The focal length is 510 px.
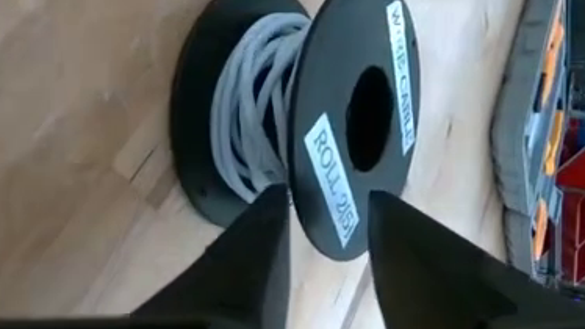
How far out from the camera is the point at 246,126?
0.11 meters

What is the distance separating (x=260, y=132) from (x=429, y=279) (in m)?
0.05

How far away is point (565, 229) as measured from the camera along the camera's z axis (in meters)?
3.11

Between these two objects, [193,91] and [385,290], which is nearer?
[385,290]

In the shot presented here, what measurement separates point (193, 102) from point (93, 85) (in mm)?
25

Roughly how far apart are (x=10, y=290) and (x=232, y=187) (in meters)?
0.05

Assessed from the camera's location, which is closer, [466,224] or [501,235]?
[466,224]

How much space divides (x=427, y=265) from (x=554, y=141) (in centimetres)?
53.5

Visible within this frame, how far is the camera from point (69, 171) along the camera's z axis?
92 millimetres

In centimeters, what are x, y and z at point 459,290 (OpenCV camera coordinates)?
(2.1, 1.6, 6.5)

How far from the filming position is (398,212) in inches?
3.54

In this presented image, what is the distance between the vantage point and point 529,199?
43.1 cm

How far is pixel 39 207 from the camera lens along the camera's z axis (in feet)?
0.29

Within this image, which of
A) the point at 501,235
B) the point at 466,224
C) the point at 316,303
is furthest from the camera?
the point at 501,235

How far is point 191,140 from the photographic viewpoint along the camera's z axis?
114 mm

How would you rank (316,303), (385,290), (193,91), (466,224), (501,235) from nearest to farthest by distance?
1. (385,290)
2. (193,91)
3. (316,303)
4. (466,224)
5. (501,235)

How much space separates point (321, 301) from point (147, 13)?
0.406 feet

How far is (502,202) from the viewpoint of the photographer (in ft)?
1.52

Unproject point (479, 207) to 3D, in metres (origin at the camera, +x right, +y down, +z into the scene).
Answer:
(0.139, 0.031, 0.384)

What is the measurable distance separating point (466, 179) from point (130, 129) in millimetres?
282

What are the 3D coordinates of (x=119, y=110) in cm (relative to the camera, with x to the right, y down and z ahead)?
(-3.4, -1.1, 9.9)

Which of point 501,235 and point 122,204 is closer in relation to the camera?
point 122,204

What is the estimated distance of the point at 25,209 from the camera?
86 mm
